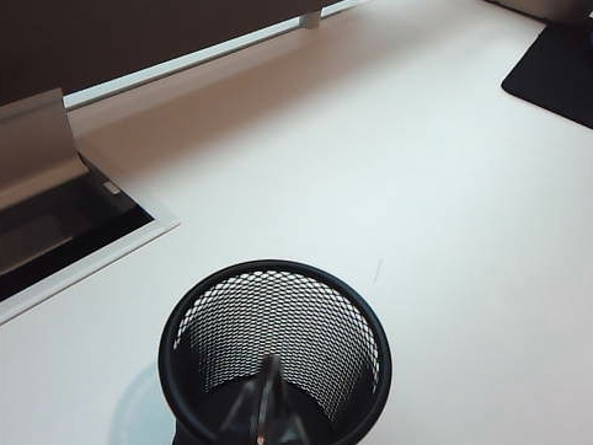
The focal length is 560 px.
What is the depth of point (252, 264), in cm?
24.7
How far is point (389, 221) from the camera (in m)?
0.42
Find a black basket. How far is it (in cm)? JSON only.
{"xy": [254, 310], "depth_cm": 25.8}
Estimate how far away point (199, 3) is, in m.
0.48
